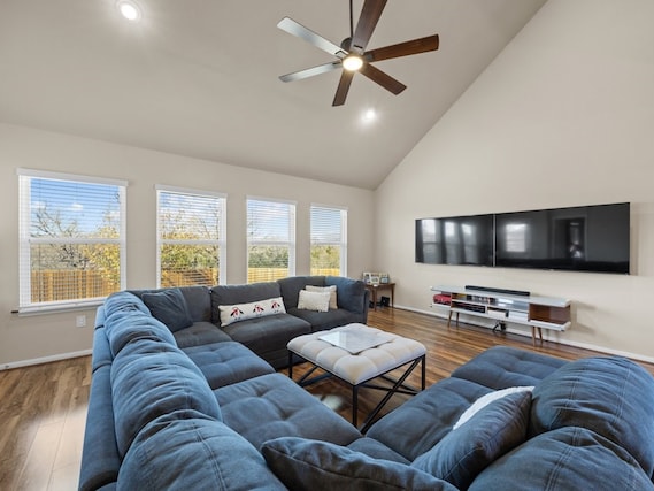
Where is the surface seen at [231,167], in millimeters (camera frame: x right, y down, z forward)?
(-1401, -1163, 4413)

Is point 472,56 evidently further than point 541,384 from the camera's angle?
Yes

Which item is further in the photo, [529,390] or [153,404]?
[529,390]

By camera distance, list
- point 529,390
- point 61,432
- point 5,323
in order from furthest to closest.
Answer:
point 5,323 > point 61,432 > point 529,390

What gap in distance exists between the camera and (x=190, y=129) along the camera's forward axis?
3.65 m

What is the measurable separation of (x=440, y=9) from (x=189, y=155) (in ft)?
11.6

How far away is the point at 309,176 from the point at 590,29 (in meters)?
4.14

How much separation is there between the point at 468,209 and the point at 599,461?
443 centimetres

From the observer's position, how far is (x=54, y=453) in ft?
6.33

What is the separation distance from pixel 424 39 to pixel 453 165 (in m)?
2.99

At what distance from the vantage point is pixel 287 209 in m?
5.10

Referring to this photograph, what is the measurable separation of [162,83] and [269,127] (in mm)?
1278

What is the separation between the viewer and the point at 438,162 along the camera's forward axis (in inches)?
196

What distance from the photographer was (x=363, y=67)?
242 centimetres

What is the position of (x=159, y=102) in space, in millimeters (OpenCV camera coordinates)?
(-1805, -1545, 3256)

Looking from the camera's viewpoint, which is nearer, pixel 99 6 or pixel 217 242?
pixel 99 6

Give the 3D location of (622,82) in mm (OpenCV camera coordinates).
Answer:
(3359, -1853, 3152)

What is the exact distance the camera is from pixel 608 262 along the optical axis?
3.24 metres

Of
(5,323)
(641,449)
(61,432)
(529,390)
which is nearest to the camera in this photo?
(641,449)

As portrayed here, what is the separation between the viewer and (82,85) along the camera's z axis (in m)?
2.91

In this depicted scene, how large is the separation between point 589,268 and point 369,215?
3759mm

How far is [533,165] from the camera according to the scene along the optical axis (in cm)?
386

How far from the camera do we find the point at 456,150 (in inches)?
185
